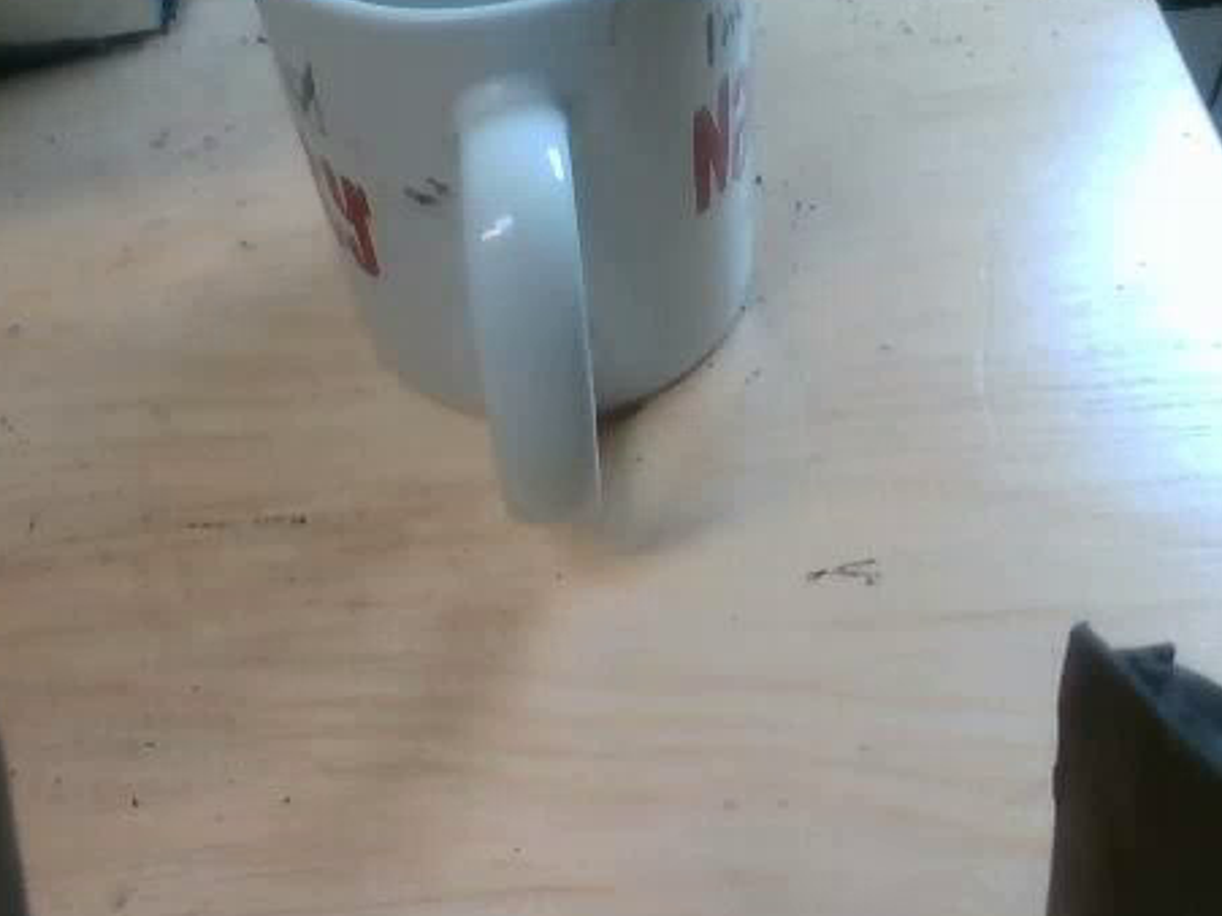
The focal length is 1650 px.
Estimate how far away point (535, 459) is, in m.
0.24
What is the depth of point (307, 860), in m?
0.26
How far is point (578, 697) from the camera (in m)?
0.27
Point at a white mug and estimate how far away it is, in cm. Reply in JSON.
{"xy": [486, 82], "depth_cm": 24.2}
